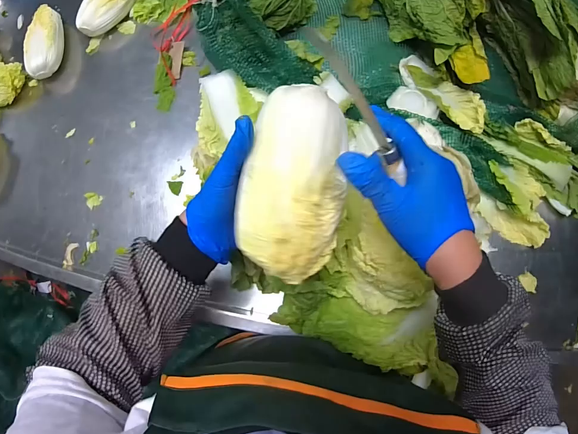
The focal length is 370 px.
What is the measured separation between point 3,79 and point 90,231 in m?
0.390

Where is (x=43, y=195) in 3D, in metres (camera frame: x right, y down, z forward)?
(-0.439, -0.041, 0.549)

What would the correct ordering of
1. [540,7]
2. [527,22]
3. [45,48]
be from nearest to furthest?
[540,7]
[527,22]
[45,48]

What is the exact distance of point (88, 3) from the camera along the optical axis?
1.719 ft

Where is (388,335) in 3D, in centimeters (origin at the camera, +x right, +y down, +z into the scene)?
(13.1, 15.4, 45.0)

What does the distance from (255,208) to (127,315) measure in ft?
0.491

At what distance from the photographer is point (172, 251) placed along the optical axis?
334mm

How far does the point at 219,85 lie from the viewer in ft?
1.763

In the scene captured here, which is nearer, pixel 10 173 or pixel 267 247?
pixel 267 247

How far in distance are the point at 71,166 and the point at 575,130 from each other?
2.799ft

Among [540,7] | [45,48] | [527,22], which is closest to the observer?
[540,7]

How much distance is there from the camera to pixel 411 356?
407 mm

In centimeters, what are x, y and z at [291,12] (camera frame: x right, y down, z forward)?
(0.7, -33.1, 52.6)

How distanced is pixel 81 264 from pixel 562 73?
0.820m

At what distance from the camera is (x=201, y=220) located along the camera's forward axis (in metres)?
0.316

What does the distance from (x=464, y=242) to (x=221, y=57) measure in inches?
17.09

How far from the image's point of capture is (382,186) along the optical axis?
253 millimetres

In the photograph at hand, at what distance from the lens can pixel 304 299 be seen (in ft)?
1.515

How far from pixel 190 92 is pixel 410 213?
1.418 ft

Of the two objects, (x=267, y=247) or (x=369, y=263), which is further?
(x=369, y=263)

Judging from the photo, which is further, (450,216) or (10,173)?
(10,173)

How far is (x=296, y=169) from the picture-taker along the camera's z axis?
291 mm

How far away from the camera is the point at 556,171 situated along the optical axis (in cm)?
47.6
